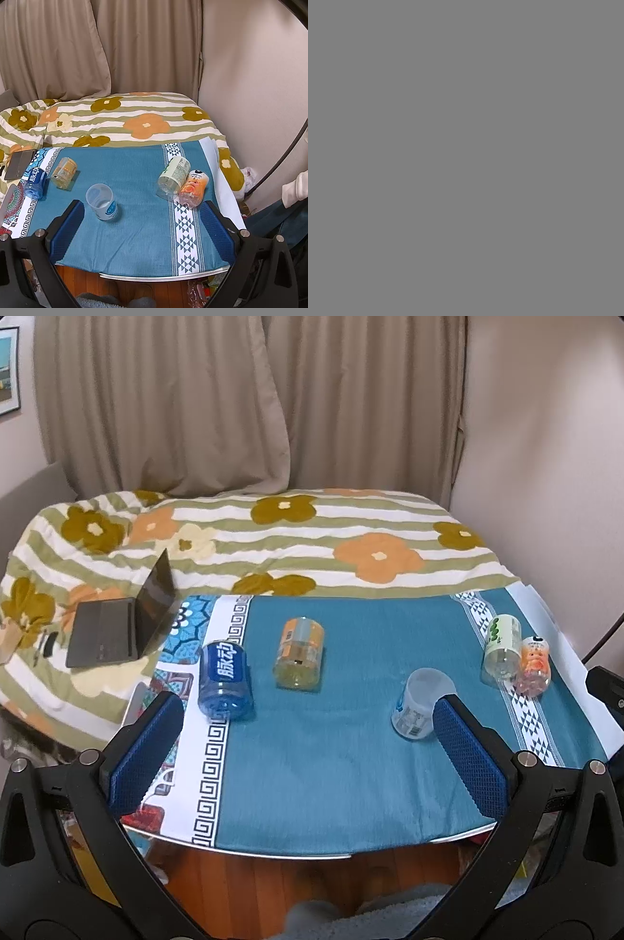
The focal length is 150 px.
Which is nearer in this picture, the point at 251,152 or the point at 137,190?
the point at 137,190

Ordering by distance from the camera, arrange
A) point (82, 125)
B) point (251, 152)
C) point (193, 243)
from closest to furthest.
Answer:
point (193, 243)
point (251, 152)
point (82, 125)

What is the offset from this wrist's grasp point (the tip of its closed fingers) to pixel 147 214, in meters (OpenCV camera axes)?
(-0.003, 0.102, 0.200)

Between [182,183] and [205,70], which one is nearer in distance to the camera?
[182,183]

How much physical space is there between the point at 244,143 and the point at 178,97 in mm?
734

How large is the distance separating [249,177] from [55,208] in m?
0.93

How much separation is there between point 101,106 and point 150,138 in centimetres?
55.2

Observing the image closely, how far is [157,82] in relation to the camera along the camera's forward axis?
1.38 meters

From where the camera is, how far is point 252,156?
0.75 meters

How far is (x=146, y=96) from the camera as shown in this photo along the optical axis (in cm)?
118.4

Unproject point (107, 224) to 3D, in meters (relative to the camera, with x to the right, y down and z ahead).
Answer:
(-0.107, 0.165, 0.302)

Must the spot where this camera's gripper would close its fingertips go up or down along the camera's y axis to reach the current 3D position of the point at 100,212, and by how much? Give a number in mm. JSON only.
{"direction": "down", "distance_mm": 80}

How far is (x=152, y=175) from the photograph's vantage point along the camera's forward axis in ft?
1.36

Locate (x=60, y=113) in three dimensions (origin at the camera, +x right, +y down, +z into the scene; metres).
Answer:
(-0.795, -0.358, 1.037)

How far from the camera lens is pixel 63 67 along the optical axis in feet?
3.39

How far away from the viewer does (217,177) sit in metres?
0.36

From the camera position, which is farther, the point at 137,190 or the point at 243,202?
the point at 243,202

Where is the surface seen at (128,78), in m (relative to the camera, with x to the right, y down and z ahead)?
(-0.240, -0.767, 1.319)

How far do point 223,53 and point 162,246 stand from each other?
1253 millimetres

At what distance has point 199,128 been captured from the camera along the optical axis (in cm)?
86.8

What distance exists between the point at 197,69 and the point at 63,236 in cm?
154.9

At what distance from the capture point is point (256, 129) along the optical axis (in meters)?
0.69

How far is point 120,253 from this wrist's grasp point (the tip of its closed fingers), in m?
0.22

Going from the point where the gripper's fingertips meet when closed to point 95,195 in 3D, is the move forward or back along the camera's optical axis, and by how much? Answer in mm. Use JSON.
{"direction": "forward", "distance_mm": 171}

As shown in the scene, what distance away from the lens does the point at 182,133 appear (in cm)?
85.0

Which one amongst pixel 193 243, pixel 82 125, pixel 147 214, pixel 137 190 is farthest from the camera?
pixel 82 125

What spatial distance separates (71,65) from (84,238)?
57.10 inches
